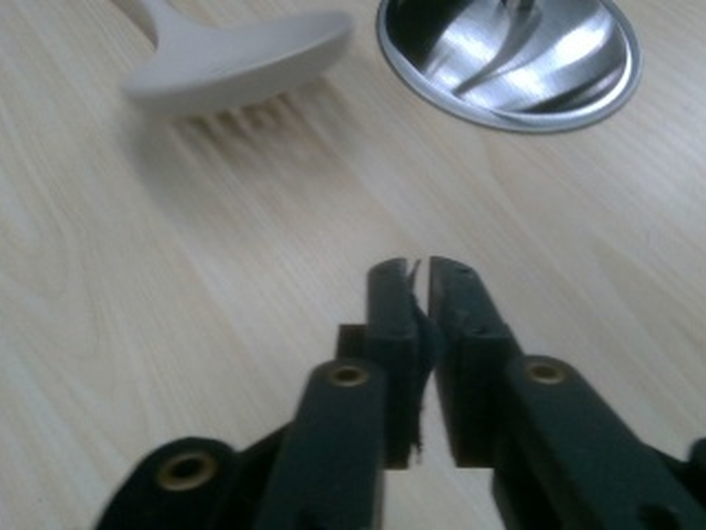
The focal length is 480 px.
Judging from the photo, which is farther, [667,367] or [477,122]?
[477,122]

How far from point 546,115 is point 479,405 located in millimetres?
196

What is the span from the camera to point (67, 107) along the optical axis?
0.229 meters

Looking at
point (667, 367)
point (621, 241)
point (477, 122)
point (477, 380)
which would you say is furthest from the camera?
point (477, 122)

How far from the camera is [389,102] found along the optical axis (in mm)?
235

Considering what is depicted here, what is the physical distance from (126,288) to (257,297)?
0.051m

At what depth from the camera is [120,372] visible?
177 mm

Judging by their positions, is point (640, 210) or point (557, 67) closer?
point (640, 210)

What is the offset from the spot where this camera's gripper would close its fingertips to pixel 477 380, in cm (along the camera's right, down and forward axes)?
(0.6, 1.2, -3.5)

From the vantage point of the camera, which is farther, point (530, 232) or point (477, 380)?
point (530, 232)

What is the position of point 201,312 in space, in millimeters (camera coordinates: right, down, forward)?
(-58, 18, 188)

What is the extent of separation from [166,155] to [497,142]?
6.04 inches

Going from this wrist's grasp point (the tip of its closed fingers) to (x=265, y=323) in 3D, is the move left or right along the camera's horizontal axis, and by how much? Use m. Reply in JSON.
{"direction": "left", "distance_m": 0.047}

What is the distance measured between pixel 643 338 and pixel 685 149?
10.8 centimetres

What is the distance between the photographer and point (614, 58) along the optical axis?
243 mm

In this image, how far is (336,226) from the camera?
0.673 ft

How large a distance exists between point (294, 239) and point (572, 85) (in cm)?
16.1

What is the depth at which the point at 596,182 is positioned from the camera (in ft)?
0.717

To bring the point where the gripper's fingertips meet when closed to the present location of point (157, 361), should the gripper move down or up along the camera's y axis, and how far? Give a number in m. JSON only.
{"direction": "down", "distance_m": 0.029}

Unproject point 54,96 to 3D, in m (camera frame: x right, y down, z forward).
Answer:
(-0.141, -0.080, 0.232)

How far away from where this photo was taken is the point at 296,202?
210 millimetres

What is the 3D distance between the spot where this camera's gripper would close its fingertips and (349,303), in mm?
80

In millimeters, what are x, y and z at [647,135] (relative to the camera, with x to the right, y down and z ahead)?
(147, -64, 231)

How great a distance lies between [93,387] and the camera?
0.175 meters

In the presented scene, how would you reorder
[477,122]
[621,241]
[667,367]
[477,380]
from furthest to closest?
[477,122] → [621,241] → [667,367] → [477,380]

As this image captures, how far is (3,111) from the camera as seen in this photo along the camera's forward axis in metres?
0.227

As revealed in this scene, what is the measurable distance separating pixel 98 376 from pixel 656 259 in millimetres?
229
